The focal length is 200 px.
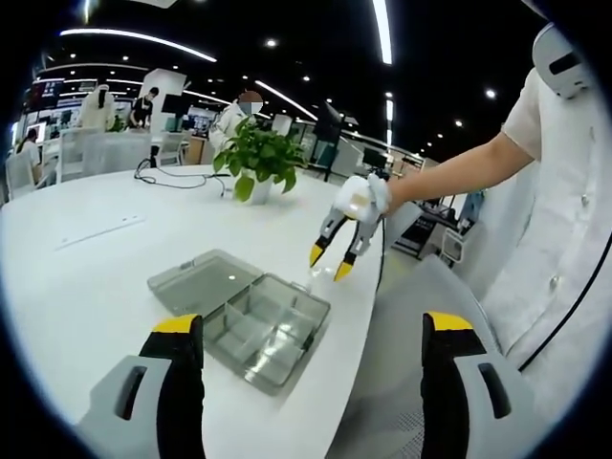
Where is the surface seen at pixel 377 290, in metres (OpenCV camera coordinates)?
(0.159, 0.149, 0.449)

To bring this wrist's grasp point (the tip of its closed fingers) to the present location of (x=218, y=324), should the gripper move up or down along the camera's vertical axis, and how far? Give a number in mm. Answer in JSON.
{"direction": "down", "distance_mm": 66}

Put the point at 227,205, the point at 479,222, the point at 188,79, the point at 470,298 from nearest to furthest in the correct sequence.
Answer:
the point at 470,298, the point at 227,205, the point at 479,222, the point at 188,79

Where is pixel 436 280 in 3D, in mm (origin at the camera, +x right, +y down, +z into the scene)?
(218, 91, 292)

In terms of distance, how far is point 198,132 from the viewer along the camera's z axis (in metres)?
4.162

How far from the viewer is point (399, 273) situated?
2.305 metres

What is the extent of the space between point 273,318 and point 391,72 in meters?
4.165

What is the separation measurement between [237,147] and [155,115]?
3591 mm

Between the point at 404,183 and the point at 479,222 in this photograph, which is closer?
the point at 404,183

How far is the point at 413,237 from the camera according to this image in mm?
2948

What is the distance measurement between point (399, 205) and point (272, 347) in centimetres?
32.4

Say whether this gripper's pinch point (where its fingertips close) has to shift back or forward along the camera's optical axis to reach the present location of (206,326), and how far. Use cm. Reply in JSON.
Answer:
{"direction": "forward", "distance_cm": 8.0}

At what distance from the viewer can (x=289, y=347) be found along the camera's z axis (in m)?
0.242

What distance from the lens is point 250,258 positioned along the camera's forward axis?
1.361 feet

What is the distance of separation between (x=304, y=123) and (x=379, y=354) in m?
5.825

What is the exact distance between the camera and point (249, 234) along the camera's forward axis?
1.672 ft

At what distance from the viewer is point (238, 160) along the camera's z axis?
645mm

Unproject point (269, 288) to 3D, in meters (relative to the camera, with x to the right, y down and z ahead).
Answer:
(-0.068, 0.099, 0.316)

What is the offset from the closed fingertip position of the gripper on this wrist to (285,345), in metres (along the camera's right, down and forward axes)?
(-0.038, 0.104, 0.128)

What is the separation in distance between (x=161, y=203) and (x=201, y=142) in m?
4.482

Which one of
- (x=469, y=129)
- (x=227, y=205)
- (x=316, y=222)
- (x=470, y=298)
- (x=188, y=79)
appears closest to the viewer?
(x=470, y=298)

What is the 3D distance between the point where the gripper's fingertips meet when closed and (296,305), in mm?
204

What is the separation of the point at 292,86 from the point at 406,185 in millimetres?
5337

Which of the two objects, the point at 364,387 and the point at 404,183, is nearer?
the point at 364,387

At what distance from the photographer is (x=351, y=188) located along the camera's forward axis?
0.294 m

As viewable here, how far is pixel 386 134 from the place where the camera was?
5.271 m

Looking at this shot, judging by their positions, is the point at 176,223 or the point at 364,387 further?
the point at 176,223
